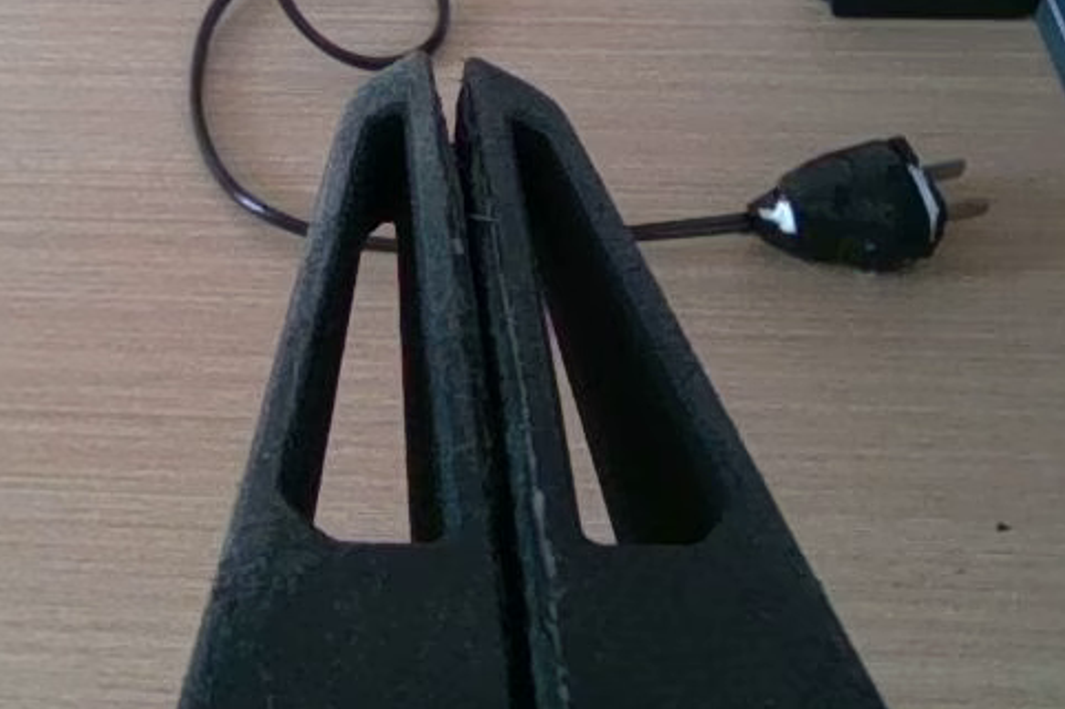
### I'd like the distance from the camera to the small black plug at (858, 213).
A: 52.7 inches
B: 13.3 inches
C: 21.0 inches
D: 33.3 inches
B

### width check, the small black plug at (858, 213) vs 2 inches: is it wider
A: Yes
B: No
B

